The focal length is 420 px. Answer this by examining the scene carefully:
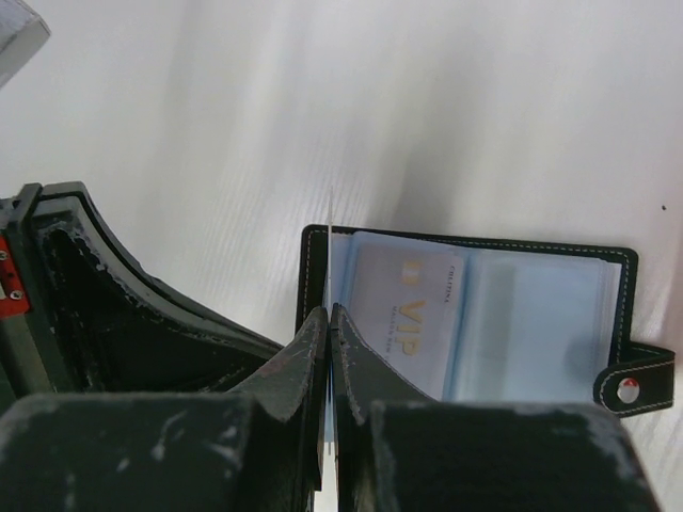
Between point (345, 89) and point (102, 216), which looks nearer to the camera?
point (345, 89)

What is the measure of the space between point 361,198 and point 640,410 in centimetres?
16.1

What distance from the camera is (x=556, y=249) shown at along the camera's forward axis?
7.72 inches

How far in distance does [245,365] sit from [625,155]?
0.19 meters

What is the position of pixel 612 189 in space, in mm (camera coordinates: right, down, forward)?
(123, -32, 188)

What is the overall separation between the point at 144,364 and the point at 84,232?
0.05 metres

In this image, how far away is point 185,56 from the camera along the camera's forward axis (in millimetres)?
297

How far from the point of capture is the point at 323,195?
0.25 meters

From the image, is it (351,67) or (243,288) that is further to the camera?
(243,288)

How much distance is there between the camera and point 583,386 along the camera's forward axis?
189mm

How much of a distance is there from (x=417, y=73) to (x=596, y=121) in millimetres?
92

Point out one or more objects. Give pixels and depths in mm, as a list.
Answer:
- card holder (626, 300): 184 mm
- desk (480, 128): 212 mm

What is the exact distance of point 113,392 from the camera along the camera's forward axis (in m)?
0.14

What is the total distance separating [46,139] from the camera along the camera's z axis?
0.36 m

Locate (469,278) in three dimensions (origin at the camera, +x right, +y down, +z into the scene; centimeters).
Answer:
(6.3, 1.0, 20.5)

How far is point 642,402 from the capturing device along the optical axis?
6.43 inches

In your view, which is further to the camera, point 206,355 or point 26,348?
point 206,355

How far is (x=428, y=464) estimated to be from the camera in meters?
0.03
